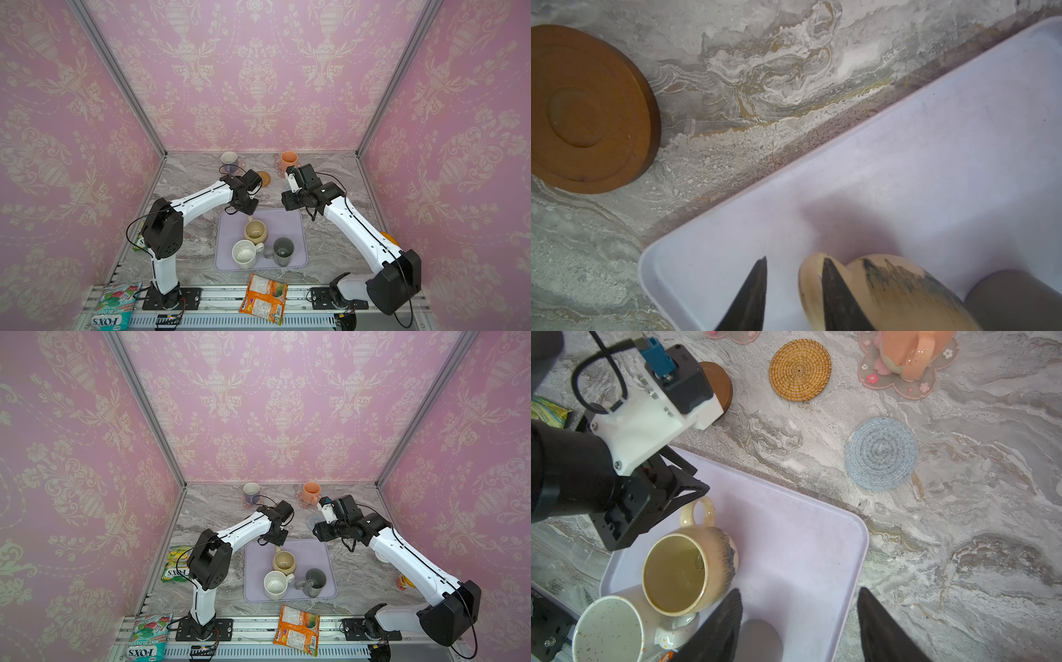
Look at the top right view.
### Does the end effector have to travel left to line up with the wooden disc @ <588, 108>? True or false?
true

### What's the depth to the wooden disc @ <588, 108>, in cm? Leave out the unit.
13.4

